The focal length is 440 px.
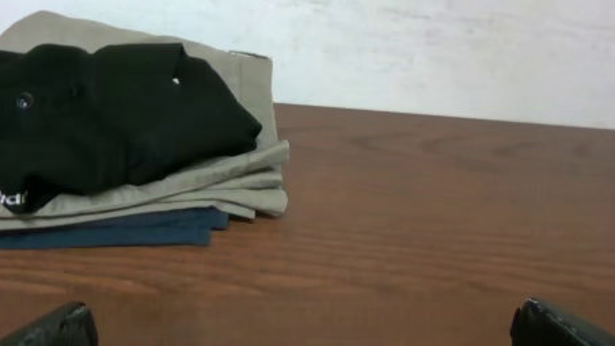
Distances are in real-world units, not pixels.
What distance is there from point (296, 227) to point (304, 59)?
0.28 m

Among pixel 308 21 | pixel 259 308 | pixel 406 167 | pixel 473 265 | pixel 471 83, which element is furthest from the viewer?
pixel 471 83

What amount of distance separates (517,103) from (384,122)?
21.6 centimetres

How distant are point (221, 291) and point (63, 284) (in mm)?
109

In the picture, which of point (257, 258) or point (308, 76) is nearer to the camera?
point (257, 258)

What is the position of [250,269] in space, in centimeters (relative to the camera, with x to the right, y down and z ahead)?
(-4.4, 7.5, 34.2)

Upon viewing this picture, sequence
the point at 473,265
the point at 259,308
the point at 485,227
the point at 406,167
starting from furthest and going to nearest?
the point at 406,167 > the point at 485,227 > the point at 473,265 > the point at 259,308

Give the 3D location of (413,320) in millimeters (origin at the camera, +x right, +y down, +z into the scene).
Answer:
(77, 108, 322)

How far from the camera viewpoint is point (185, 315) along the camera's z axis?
0.975 feet

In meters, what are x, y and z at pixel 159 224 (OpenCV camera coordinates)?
(-0.120, 0.042, 0.356)

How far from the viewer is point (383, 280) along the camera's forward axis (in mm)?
353

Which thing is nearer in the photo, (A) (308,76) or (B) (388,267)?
(B) (388,267)

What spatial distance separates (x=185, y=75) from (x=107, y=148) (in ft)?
0.38

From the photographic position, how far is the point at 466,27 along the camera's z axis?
587 mm

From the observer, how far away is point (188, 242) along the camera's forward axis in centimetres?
35.3

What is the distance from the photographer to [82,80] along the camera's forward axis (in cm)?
35.4

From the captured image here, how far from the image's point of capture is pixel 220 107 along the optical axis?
38.2 cm

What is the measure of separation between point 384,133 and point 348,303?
304 millimetres

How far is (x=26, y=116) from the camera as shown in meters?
0.33

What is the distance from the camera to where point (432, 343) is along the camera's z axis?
306mm

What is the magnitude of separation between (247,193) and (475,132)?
392mm

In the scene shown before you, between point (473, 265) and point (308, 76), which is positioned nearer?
point (473, 265)

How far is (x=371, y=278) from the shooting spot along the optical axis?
1.155 feet
